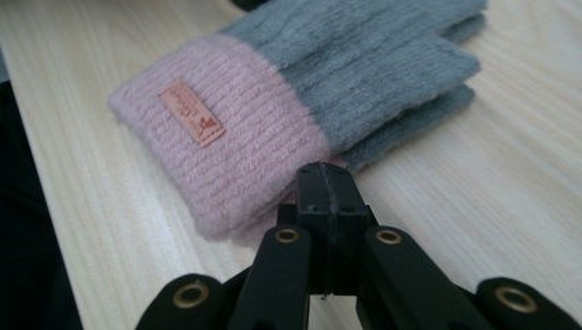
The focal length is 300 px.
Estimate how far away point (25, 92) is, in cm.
17.6
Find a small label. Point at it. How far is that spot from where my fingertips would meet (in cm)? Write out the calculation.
Where the fingertips would meet: pixel (314, 182), depth ≈ 11.2 cm
Small label: pixel (188, 109), depth ≈ 11.1 cm
Forward = object depth - fingertip depth = 11.1 - 11.2 = -0.1 cm
Right of the fingertips ≈ -4.7 cm
Down from the fingertips ≈ -2.7 cm
Total distance = √(forward² + right² + down²) = √((-0.1)² + (-4.7)² + (-2.7)²) = 5.4 cm
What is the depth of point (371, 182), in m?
0.125
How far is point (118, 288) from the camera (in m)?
0.124
